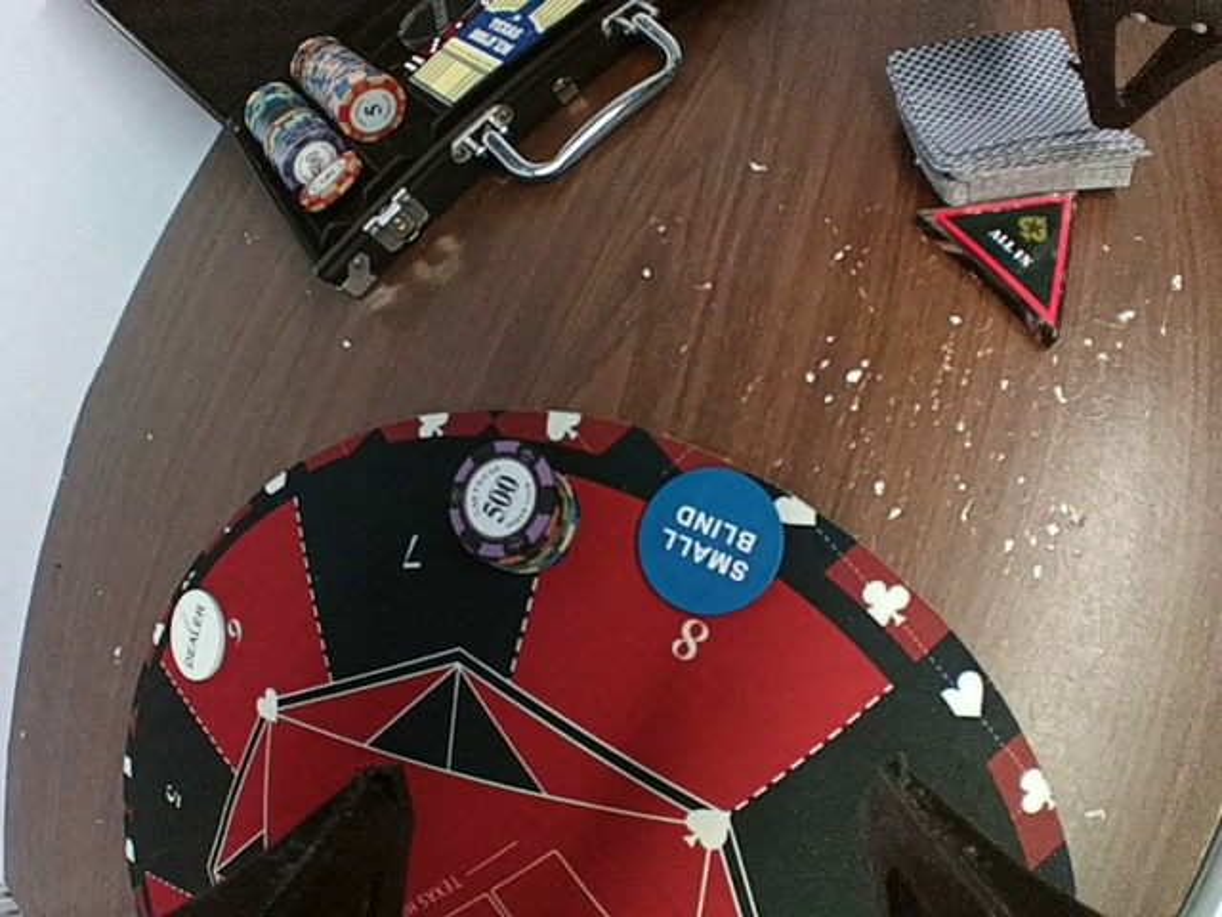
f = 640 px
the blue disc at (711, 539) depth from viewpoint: 20.8 cm.
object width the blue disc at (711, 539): 4.8 cm.
